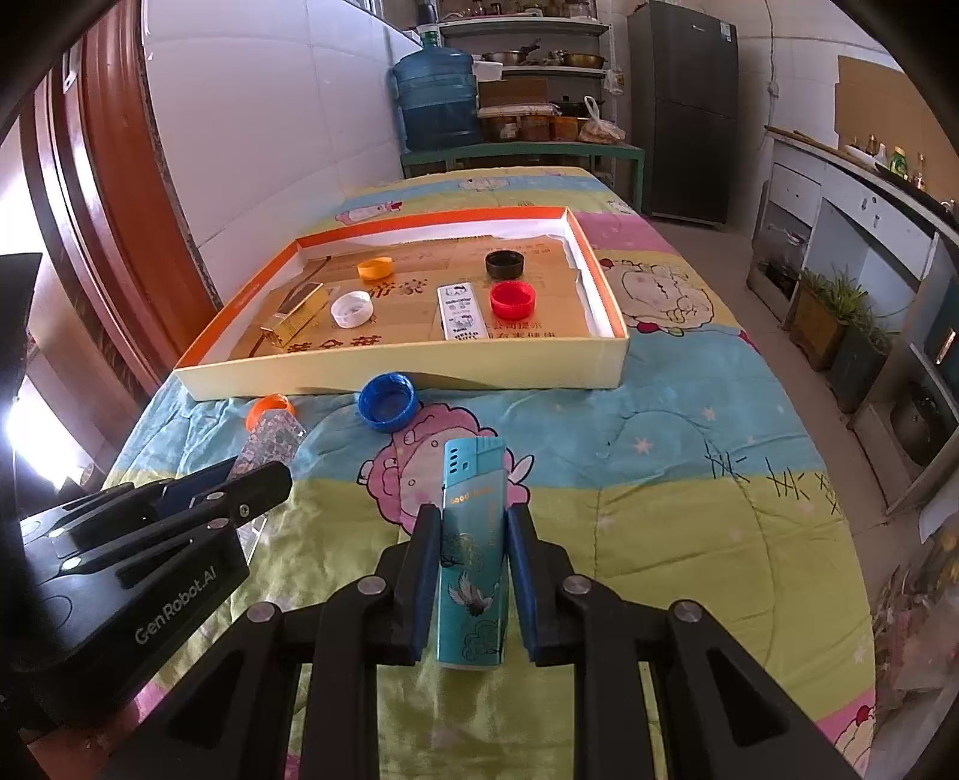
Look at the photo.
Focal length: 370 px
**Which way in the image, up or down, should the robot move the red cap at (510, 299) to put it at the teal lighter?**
down

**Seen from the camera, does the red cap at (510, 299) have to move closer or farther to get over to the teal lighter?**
closer

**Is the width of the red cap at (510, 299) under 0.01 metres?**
No

